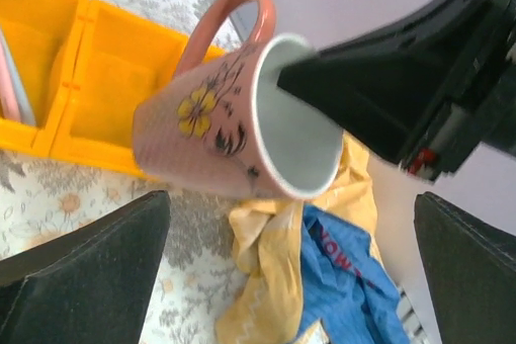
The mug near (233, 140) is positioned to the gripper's left.
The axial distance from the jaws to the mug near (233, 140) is 0.046 meters.
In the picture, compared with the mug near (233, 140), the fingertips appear lower.
